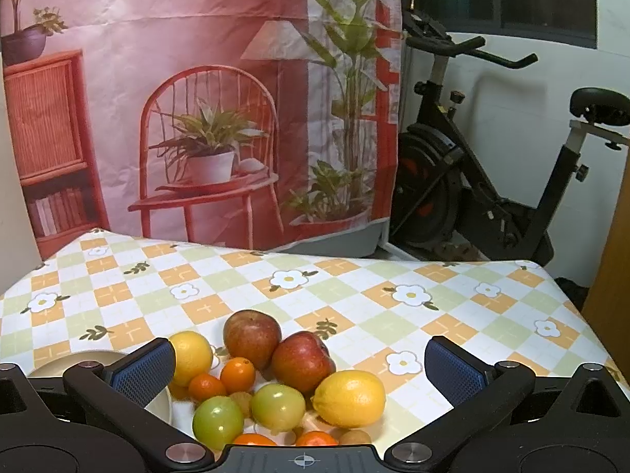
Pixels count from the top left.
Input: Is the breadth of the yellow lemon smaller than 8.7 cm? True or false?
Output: True.
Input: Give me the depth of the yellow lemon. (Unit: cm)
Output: That's 31.0 cm.
